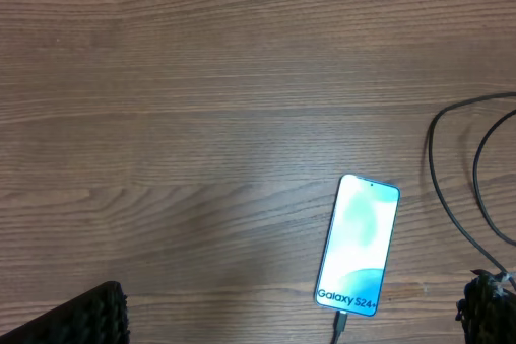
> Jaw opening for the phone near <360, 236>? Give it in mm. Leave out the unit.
74
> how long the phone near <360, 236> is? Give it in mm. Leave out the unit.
159
